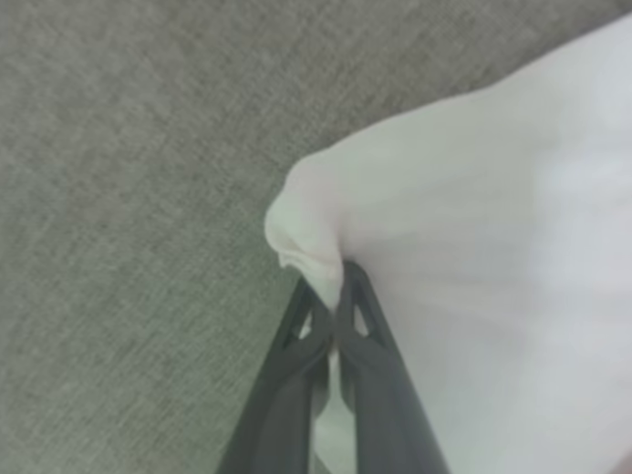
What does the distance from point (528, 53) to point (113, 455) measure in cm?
13.8

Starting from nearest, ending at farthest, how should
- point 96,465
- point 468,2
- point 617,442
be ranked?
point 468,2, point 617,442, point 96,465

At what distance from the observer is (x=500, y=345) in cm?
9.8

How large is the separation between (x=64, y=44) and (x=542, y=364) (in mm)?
122

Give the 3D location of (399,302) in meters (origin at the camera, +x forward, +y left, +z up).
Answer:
(0.098, -0.019, -0.015)

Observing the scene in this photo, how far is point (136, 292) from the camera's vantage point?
0.346 ft

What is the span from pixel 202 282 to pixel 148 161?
0.092 ft

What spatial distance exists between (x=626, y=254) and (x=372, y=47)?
2.66 inches

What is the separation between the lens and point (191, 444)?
11.7 cm

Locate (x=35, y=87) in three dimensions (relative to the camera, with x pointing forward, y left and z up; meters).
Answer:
(0.096, 0.057, 0.031)

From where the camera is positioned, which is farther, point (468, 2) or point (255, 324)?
point (255, 324)

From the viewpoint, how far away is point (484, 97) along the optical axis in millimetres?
82

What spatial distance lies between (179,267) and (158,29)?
48 millimetres

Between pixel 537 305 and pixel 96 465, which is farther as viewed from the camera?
pixel 96 465

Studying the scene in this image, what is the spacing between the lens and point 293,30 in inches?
3.31

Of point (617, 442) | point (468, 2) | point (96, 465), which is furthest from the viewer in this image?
point (96, 465)

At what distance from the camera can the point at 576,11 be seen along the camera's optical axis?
7.6 cm

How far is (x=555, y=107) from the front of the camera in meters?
0.081

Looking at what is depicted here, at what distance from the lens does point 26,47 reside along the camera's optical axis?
9.4 cm

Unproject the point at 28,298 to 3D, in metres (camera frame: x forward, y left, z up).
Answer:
(0.111, 0.068, -0.015)

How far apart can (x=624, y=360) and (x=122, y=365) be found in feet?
0.388

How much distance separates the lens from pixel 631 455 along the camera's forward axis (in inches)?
3.92
